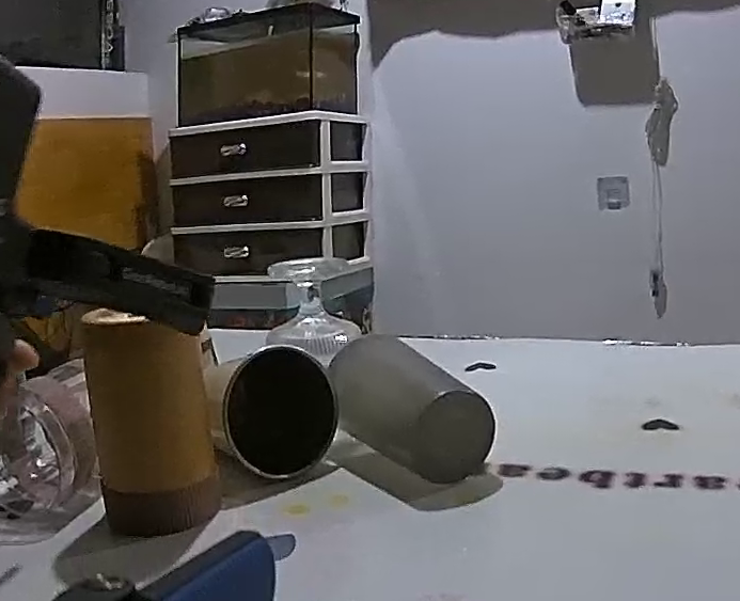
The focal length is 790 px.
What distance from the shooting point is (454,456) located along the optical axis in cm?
45.0

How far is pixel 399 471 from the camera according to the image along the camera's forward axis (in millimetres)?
481

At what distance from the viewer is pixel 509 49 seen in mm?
1340

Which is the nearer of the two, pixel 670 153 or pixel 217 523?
pixel 217 523

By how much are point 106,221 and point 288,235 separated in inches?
19.24

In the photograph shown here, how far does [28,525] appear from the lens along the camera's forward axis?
43.4cm

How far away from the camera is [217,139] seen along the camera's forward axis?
4.527ft

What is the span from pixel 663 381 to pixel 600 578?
0.321m

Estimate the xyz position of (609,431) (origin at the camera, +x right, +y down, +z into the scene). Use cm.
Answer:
(16.0, 8.9, 51.3)

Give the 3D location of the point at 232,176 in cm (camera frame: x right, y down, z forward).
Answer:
(-24.6, -21.6, 137.7)

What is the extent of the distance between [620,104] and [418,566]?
109.3 cm

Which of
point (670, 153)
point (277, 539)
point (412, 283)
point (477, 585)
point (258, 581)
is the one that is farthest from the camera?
point (412, 283)

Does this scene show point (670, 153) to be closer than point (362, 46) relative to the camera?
Yes

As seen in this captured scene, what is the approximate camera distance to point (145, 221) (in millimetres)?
1713

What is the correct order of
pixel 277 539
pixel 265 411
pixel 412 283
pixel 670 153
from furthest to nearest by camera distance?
pixel 412 283 → pixel 670 153 → pixel 265 411 → pixel 277 539

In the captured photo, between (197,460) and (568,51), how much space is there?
1.098 metres

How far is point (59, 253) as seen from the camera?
0.912 feet

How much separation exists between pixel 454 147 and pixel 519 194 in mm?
149

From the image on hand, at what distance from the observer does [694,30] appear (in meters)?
1.189

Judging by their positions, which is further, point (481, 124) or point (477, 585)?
point (481, 124)

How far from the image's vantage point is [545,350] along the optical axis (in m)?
0.754

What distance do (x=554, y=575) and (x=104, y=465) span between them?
250 millimetres

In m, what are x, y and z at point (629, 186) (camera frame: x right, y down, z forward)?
(0.435, -0.198, 1.290)
